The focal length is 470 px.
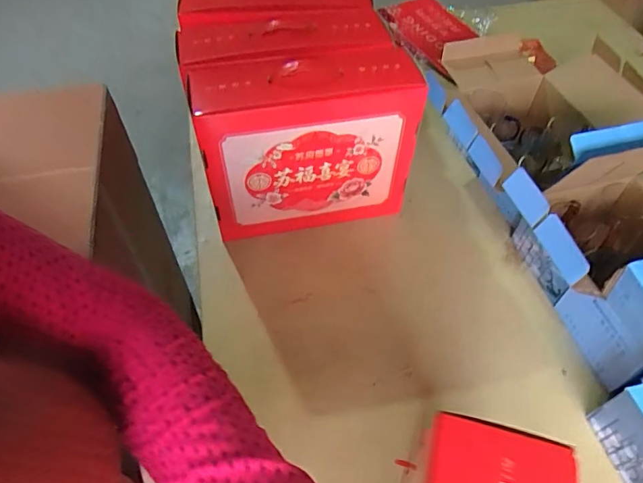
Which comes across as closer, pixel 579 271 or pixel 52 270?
pixel 52 270

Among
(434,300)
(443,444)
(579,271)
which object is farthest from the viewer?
(434,300)

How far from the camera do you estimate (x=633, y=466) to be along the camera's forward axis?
0.59 metres

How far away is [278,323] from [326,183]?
23.9cm

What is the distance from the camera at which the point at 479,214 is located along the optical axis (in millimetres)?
866

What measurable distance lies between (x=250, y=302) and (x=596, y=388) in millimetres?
532

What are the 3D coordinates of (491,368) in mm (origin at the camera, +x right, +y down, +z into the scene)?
(255, 190, 712)

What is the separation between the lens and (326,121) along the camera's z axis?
0.67 m

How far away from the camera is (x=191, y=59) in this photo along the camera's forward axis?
713mm

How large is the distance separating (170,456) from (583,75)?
952 mm

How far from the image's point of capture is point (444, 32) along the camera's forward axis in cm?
120.7

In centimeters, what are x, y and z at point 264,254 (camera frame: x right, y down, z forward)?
(-9.8, 2.2, 80.8)

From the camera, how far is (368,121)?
691mm

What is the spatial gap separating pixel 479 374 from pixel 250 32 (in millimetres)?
634

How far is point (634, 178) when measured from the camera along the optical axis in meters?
0.79

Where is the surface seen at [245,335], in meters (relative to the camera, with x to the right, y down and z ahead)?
(-0.118, 0.147, 0.740)

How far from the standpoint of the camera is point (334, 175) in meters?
0.77

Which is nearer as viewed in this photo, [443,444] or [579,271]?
[443,444]

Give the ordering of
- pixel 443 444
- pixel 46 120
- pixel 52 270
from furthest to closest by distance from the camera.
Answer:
pixel 46 120 > pixel 443 444 > pixel 52 270

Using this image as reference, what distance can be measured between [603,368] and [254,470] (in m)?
0.60

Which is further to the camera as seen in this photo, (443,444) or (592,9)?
(592,9)

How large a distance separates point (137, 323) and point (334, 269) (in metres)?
0.47

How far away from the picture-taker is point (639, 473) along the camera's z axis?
1.907 feet
